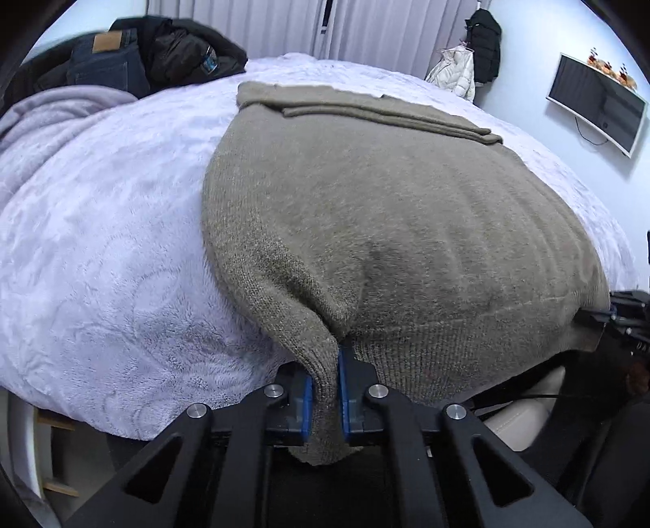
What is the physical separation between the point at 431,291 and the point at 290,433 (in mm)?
90

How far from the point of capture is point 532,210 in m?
0.173

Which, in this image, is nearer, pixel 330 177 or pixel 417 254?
pixel 417 254

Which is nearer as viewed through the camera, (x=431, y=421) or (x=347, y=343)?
(x=431, y=421)

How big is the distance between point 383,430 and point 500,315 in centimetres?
11.4

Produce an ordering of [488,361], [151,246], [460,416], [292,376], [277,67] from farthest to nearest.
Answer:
[277,67] → [488,361] → [151,246] → [292,376] → [460,416]

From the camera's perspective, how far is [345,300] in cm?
10.5

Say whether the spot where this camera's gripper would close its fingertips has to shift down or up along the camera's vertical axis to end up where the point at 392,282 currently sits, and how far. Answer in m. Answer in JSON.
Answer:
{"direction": "up", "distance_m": 0.032}

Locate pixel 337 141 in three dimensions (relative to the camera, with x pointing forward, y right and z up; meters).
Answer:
(0.187, 0.009, 0.114)

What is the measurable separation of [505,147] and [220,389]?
1.548 feet

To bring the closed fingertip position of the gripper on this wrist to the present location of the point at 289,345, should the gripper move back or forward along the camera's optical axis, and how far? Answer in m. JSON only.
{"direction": "back", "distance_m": 0.040}

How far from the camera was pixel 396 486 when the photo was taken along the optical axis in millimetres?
41

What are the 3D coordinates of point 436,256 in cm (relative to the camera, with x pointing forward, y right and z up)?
(12.1, 5.6, 1.1)

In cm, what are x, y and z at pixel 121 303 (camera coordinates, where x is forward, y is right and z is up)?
(9.3, -10.2, -1.3)

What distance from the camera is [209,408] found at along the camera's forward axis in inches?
2.67

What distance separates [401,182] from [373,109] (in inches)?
7.55

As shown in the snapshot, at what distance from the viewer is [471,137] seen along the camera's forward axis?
296 millimetres

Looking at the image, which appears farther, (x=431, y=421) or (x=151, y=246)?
(x=151, y=246)

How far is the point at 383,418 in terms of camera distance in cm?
6.6

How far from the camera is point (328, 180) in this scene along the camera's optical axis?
0.144 m

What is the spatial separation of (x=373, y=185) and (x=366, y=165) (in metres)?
0.026

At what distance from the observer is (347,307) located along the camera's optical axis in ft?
0.341

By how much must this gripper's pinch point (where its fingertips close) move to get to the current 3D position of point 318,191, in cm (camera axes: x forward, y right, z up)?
(0.5, -0.4, 8.3)

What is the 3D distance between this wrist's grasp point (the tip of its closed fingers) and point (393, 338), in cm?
3.8

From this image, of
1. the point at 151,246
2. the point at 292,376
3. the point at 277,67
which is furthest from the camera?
the point at 277,67

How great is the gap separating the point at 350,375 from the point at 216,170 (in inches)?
5.41

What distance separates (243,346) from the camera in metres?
0.098
